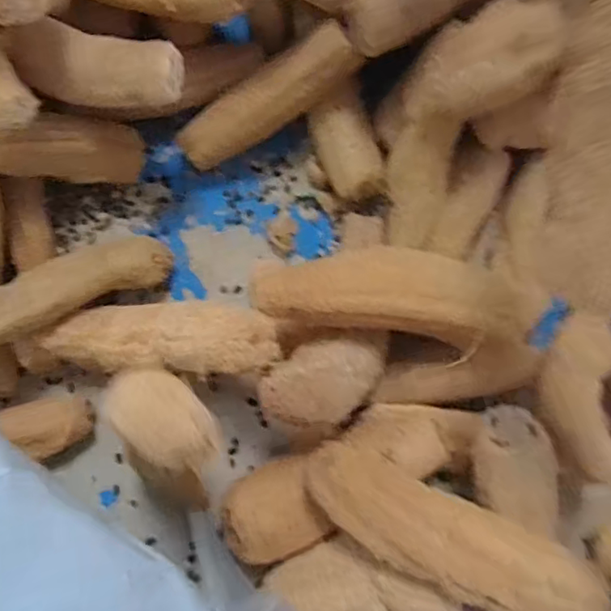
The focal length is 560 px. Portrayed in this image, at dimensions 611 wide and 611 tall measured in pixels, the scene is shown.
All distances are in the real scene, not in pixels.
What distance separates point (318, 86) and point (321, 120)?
0.058 meters

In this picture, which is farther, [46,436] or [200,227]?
[200,227]

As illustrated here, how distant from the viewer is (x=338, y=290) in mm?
500

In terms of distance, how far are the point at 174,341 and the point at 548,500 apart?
364 mm

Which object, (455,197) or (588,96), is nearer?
(588,96)

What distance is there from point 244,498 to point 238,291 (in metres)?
0.221

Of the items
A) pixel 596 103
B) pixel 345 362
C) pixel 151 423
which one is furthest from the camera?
pixel 345 362

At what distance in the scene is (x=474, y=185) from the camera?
0.620 metres

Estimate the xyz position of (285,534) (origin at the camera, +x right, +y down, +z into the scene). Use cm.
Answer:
(-2.2, 20.5, 54.0)

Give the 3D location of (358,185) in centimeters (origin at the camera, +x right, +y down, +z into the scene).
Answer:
(5.7, -13.5, 61.9)

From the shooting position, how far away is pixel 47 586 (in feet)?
1.104

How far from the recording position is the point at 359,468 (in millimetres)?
494

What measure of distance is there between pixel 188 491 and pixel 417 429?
254 mm

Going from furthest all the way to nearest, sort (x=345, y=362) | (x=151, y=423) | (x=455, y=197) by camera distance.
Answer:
(x=455, y=197) > (x=345, y=362) > (x=151, y=423)

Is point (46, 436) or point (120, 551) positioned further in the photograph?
point (46, 436)

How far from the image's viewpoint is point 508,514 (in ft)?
1.784

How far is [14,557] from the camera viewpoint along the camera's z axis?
347 millimetres

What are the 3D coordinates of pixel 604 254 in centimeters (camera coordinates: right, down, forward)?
(16.9, -3.1, 34.0)

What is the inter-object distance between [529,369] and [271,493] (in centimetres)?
28.5

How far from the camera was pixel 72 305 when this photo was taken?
21.76 inches

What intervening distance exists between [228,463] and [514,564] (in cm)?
28.5

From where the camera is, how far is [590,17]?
314 mm

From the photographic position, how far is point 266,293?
1.642 feet
